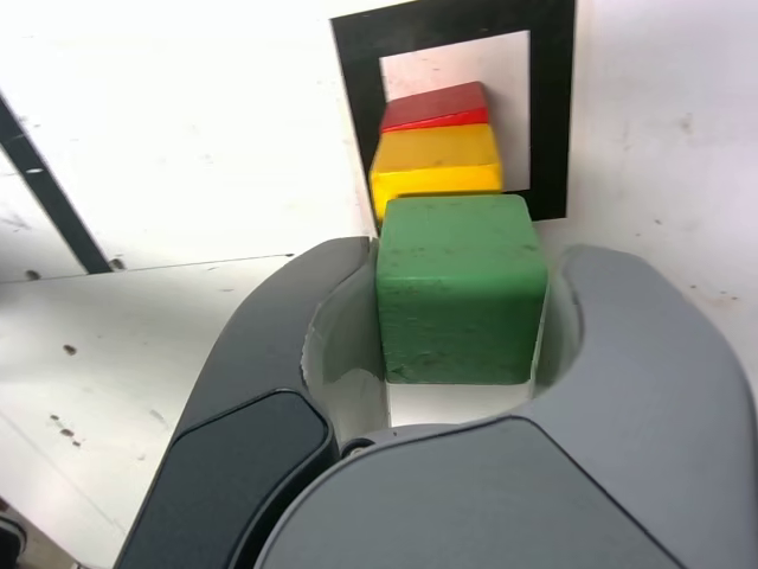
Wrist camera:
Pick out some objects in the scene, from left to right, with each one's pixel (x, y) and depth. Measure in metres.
- yellow block: [458, 159]; 0.145 m
- red block: [461, 104]; 0.179 m

